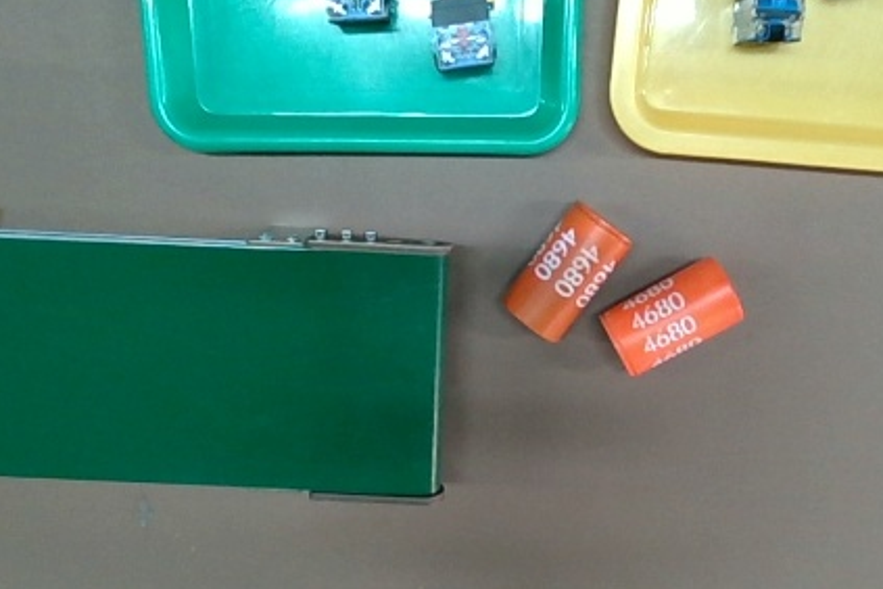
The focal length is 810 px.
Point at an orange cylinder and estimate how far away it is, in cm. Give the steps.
Position in the image: (579, 255)
Opposite edges: (525, 325), (606, 219)
Apparent size = sqrt((606 - 525)**2 + (325 - 219)**2) = 133 px
Real size ~ 8.0 cm
Depth = focal length * real size / apparent size = 810 * 8.0 / 133 = 48.7 cm
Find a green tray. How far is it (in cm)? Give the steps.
Position in the image: (253, 72)
Opposite edges: (140, 6), (581, 6)
Apparent size = 581 - 140 = 441 px
Real size ~ 25.3 cm
Depth = focal length * real size / apparent size = 810 * 25.3 / 441 = 46.5 cm
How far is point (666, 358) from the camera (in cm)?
51.3
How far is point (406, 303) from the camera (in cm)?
46.6
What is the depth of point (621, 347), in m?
0.505
